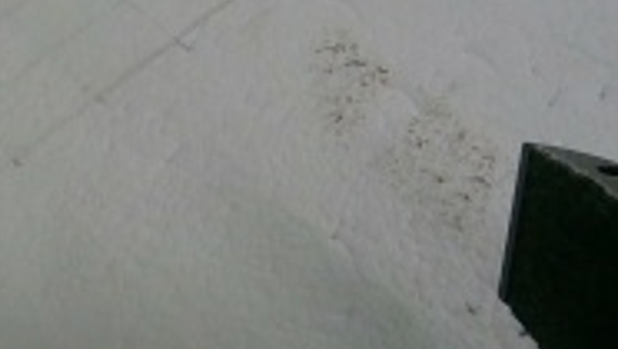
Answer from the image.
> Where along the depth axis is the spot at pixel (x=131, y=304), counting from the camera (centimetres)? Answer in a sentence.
Looking through the camera, the spot at pixel (x=131, y=304) is about 13.4 centimeters away.
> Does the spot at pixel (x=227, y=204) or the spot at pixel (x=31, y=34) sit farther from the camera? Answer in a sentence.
For the spot at pixel (x=227, y=204) versus the spot at pixel (x=31, y=34), the deeper object is the spot at pixel (x=31, y=34).
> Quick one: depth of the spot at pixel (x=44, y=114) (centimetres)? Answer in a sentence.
From the lens, the spot at pixel (x=44, y=114) is about 15.7 centimeters away.
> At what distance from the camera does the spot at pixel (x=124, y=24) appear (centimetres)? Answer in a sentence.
From the viewpoint of this photo, the spot at pixel (x=124, y=24) is 17.1 centimeters away.
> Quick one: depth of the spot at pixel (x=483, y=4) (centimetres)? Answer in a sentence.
The estimated depth of the spot at pixel (x=483, y=4) from the camera is 17.7 centimeters.
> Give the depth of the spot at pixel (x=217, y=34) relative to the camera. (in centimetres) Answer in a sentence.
The spot at pixel (x=217, y=34) appears at a camera distance of 17.0 centimeters.
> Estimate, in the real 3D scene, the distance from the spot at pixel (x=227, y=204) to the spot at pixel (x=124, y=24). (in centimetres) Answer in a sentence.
The vector from the spot at pixel (x=227, y=204) to the spot at pixel (x=124, y=24) has a length of 5.7 centimeters.
